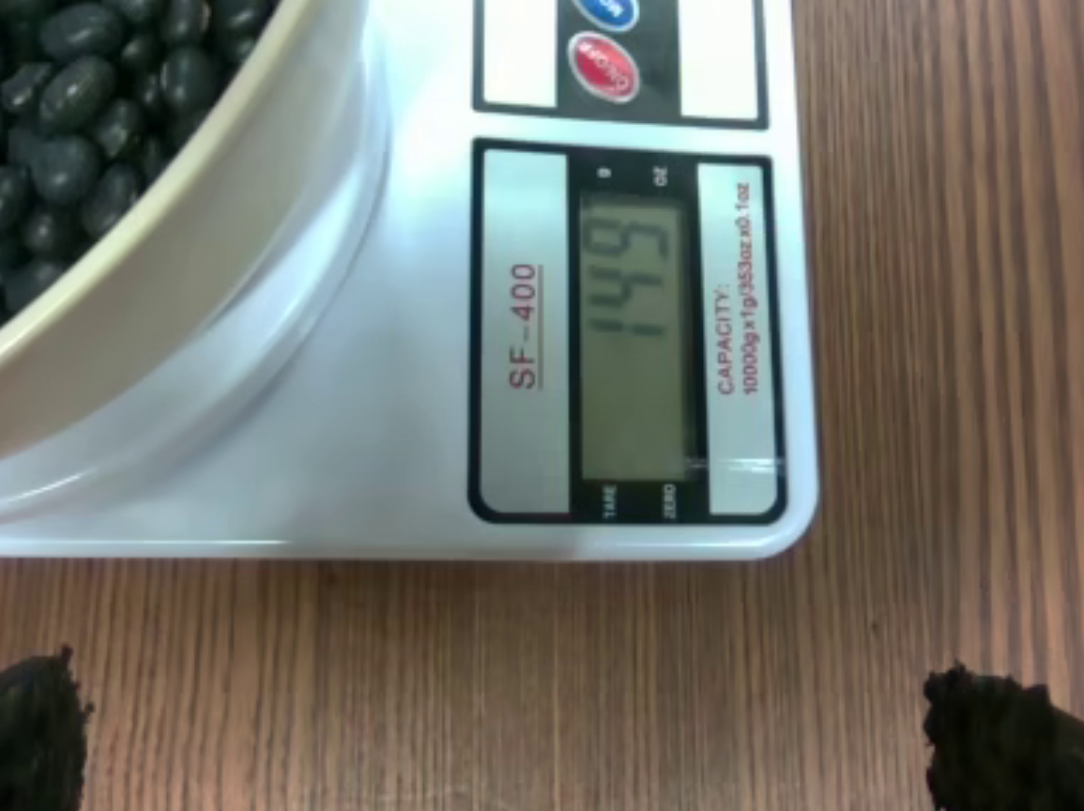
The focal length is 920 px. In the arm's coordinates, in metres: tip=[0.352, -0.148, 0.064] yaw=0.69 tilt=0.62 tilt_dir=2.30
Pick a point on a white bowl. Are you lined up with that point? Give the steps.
White bowl: at (192, 243)
Spot straight below the gripper: (535, 637)
Error right in the image ≈ -0.030 m
Error up in the image ≈ 0.044 m
Image right, in the arm's axes = (cos(yaw), sin(yaw)) = (cos(0.69), sin(0.69)) = (0.771, 0.637)
Image up, in the arm's axes = (-sin(yaw), cos(yaw)) = (-0.637, 0.771)
Move = error right · image right + error up · image up = -0.030 · (0.771, 0.637) + 0.044 · (-0.637, 0.771) = (-0.051, 0.015) m
Goal = tip + move = (0.352, -0.148) + (-0.051, 0.015) = (0.301, -0.133) m
Distance to move = √((-0.051)² + 0.015²) = 0.053 m
Lined up (within 0.02 m)? 0.053 ≥ 0.02, so no
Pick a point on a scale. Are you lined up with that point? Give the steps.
Scale: at (499, 378)
Spot straight below the gripper: (535, 637)
Error right in the image ≈ -0.006 m
Error up in the image ≈ 0.046 m
Image right, in the arm's axes = (cos(yaw), sin(yaw)) = (cos(0.69), sin(0.69)) = (0.771, 0.637)
Image up, in the arm's axes = (-sin(yaw), cos(yaw)) = (-0.637, 0.771)
Move = error right · image right + error up · image up = -0.006 · (0.771, 0.637) + 0.046 · (-0.637, 0.771) = (-0.034, 0.032) m
Goal = tip + move = (0.352, -0.148) + (-0.034, 0.032) = (0.318, -0.116) m
Distance to move = √((-0.034)² + 0.032²) = 0.047 m
Lined up (within 0.02 m)? 0.047 ≥ 0.02, so no
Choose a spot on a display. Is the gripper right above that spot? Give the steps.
Display: at (634, 308)
Spot straight below the gripper: (535, 637)
Error right in the image ≈ 0.017 m
Error up in the image ≈ 0.058 m
Image right, in the arm's axes = (cos(yaw), sin(yaw)) = (cos(0.69), sin(0.69)) = (0.771, 0.637)
Image up, in the arm's axes = (-sin(yaw), cos(yaw)) = (-0.637, 0.771)
Move = error right · image right + error up · image up = 0.017 · (0.771, 0.637) + 0.058 · (-0.637, 0.771) = (-0.024, 0.056) m
Goal = tip + move = (0.352, -0.148) + (-0.024, 0.056) = (0.328, -0.092) m
Distance to move = √((-0.024)² + 0.056²) = 0.061 m
Lined up (within 0.02 m)? 0.061 ≥ 0.02, so no
